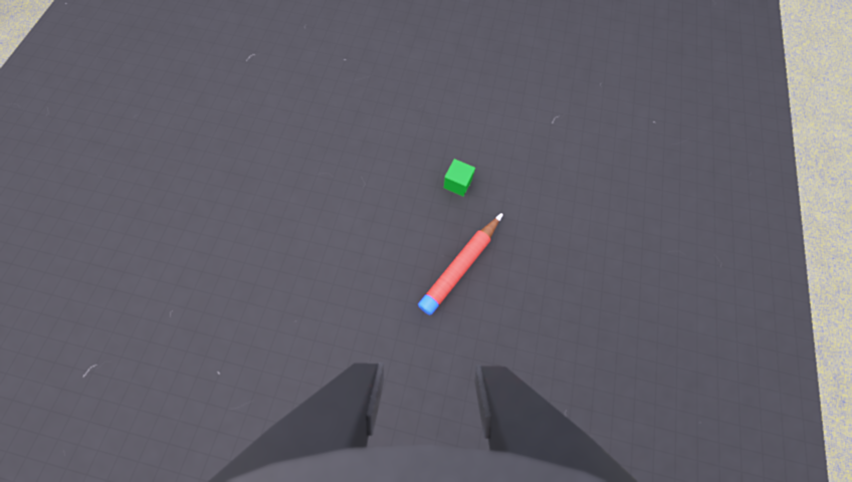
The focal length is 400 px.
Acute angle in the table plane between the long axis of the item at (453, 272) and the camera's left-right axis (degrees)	51 deg
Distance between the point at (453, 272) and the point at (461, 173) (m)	0.099 m
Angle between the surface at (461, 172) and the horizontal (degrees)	0 deg
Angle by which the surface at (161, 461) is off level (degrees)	0 deg
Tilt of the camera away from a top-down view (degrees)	20 deg
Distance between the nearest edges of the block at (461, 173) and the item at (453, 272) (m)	0.039 m
